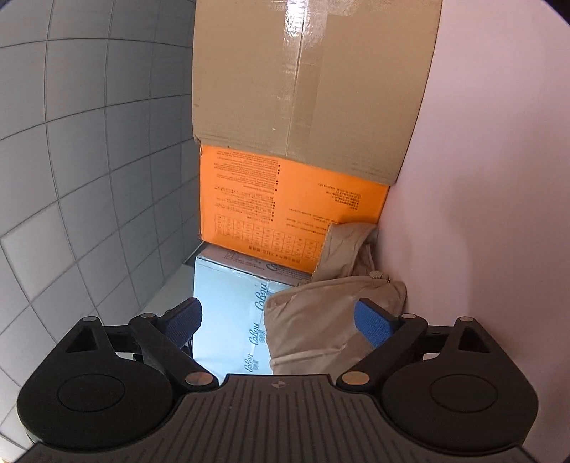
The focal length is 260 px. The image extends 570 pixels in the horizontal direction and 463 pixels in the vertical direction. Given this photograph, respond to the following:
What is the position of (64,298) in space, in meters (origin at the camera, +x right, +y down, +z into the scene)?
(-1.857, 0.549, 1.748)

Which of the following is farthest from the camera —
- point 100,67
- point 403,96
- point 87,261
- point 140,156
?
point 140,156

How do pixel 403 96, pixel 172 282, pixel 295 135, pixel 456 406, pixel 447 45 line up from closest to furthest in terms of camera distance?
1. pixel 456 406
2. pixel 447 45
3. pixel 403 96
4. pixel 295 135
5. pixel 172 282

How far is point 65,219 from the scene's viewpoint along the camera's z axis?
166.3cm

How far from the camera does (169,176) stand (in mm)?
3042

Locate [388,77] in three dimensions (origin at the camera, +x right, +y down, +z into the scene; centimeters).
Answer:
(11.9, -16.7, 22.6)

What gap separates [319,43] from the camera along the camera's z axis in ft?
0.726

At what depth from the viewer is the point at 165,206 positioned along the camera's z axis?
3117mm

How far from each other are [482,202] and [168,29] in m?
3.116

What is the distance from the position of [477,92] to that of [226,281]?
1.462 feet

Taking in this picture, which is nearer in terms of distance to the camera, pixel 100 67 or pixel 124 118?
pixel 100 67

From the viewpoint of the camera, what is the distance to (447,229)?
0.155 metres

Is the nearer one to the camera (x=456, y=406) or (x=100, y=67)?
(x=456, y=406)

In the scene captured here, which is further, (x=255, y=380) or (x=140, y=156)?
(x=140, y=156)

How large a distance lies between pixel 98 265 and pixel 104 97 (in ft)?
5.091

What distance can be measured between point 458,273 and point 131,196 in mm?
2858

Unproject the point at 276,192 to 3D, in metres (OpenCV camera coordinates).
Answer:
(0.002, -0.064, 0.391)

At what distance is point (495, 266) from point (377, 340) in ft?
0.226

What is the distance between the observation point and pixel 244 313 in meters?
0.476

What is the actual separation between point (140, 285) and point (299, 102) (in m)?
3.227

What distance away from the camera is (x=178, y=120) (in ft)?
9.354

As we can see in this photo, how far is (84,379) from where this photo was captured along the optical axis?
4.5cm

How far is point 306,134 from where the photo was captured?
0.295 metres
